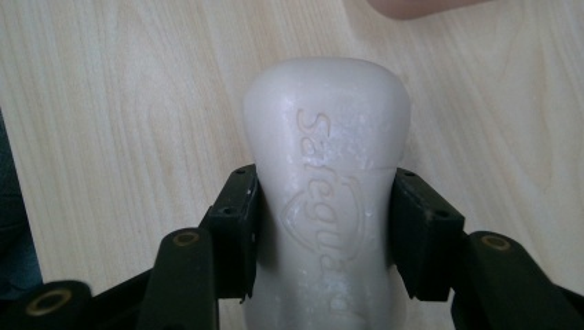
Behind the white soap bar at (328,186), at a greater camera distance, sits the surface at (17,165), by 7.0 cm.
Behind the surface at (292,157), at a greater camera distance, sits the surface at (506,33), by 7.2 cm.
Behind the surface at (463,312), at a greater camera distance, sits the surface at (227,36), by 8.3 cm.
Behind the surface at (135,297), at a greater camera distance, sits the surface at (115,112), by 8.1 cm.
The distance of the surface at (292,157) from the surface at (506,33) is about 14.3 cm.
